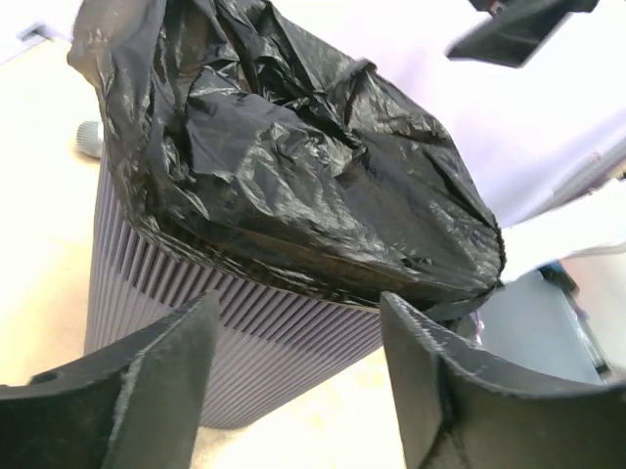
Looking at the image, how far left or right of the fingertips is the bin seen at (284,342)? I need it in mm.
Best guess: 15 millimetres left.
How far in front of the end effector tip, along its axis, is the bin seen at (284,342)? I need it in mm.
Approx. 35 millimetres.
